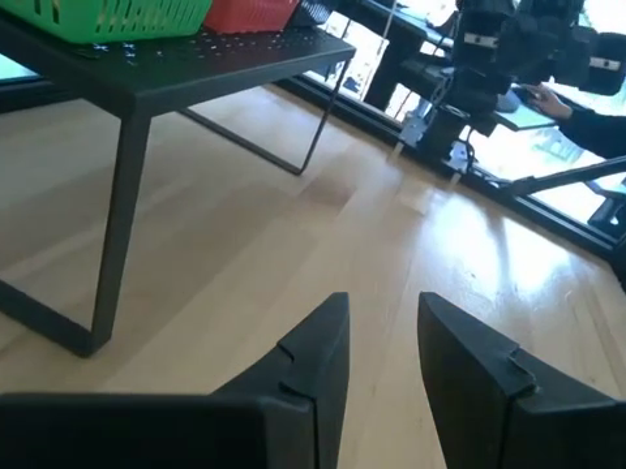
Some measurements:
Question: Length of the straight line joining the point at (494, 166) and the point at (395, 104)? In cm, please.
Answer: about 55.2 cm

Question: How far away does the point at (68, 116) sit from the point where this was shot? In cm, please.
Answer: about 42.3 cm

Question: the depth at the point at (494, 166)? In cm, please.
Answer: about 73.3 cm

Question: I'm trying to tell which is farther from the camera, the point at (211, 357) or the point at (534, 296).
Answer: the point at (534, 296)

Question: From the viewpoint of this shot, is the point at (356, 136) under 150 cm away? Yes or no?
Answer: yes

